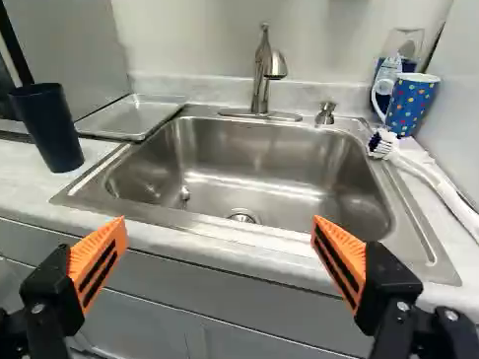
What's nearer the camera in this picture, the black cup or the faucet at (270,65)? The black cup.
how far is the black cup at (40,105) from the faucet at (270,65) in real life 17.3 inches.
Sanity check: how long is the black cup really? 7.1 inches.
